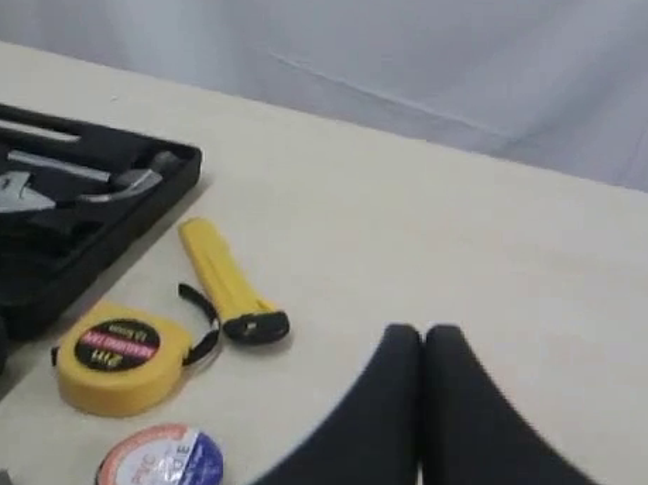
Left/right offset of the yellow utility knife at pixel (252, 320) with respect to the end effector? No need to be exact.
left: 0.09 metres
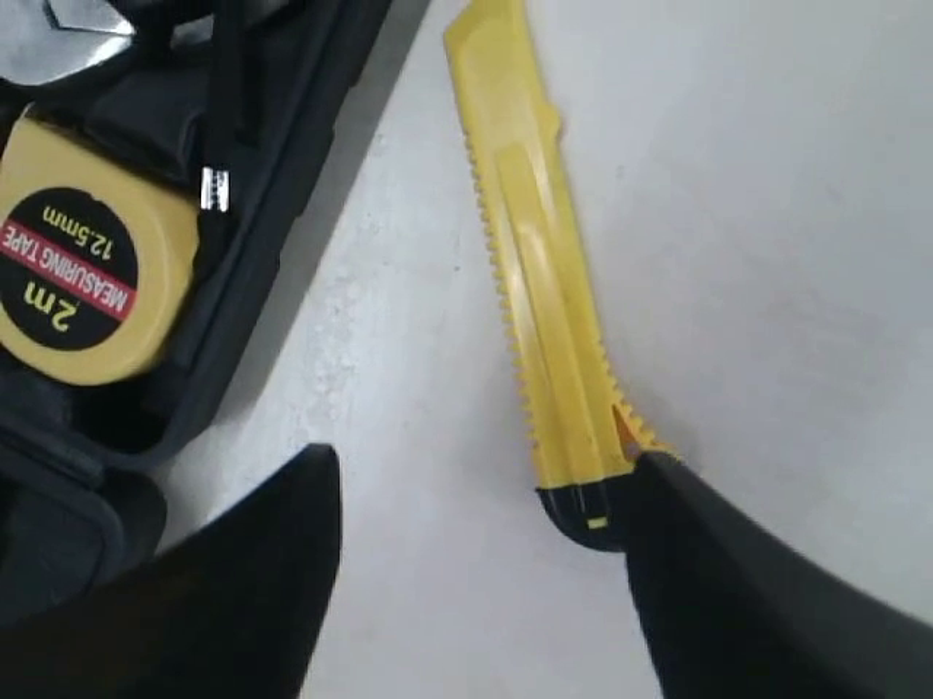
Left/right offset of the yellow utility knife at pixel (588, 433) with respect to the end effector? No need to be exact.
right: 0.03 metres
